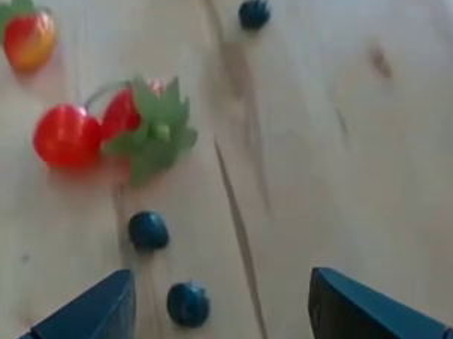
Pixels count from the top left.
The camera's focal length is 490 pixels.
Taking x as the pixel column, increasing rightward, which object would argmin over x return: the strawberry at (147, 115) or the cherry at (68, 136)?

the cherry

Asked to hand over the right-hand one of the two as seen in the picture, which would you give, the blueberry or the cherry at (68, 136)?

the blueberry

Using top-left origin pixel coordinates, which of the cherry at (68, 136) or the blueberry has the minimum vertical coordinate?

the cherry

